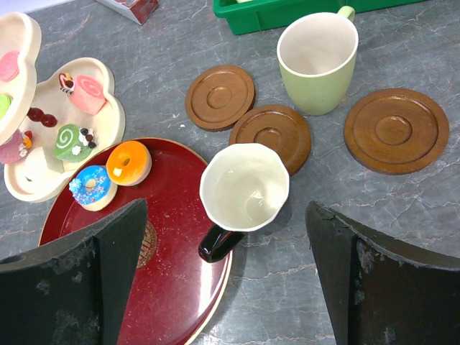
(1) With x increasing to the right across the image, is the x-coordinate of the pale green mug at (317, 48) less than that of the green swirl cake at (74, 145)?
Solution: no
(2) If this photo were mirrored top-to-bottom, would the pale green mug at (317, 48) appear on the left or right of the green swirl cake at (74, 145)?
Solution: right
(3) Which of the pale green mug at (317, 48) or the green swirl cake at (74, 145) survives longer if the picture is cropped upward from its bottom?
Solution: the pale green mug
